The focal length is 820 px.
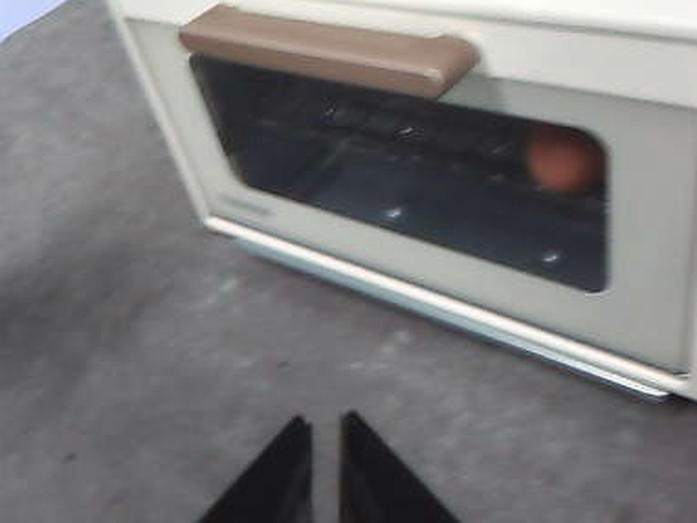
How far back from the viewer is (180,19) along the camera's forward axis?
1.289 ft

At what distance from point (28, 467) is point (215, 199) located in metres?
0.183

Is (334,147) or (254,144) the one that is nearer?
(254,144)

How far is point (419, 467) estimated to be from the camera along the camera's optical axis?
0.396 m

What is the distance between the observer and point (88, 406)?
46.7 centimetres

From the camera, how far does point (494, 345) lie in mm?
437

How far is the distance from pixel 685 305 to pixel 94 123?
52.1 cm

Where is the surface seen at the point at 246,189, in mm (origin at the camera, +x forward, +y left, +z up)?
(478, 59, 42)

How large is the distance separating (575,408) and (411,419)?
0.257ft

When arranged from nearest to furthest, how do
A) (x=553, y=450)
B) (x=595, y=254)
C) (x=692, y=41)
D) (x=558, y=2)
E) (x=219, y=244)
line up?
(x=692, y=41) → (x=558, y=2) → (x=595, y=254) → (x=553, y=450) → (x=219, y=244)

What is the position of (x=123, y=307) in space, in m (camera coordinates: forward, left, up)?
(0.521, 0.142, -0.029)

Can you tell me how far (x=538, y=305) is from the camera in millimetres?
389

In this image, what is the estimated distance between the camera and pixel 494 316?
412mm

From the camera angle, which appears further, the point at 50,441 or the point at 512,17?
the point at 50,441

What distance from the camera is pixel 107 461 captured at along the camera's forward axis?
43.6 centimetres

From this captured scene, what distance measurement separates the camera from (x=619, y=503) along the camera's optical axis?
364 millimetres

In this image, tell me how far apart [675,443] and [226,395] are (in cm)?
22.5

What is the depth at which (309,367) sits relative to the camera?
45.3cm

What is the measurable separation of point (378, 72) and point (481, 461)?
19.3 centimetres

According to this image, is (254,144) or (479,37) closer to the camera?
(479,37)

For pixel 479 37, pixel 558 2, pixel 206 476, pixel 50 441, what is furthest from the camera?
pixel 50 441

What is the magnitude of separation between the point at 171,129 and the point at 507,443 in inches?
9.91

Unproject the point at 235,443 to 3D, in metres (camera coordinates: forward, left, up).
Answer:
(0.427, 0.058, -0.094)
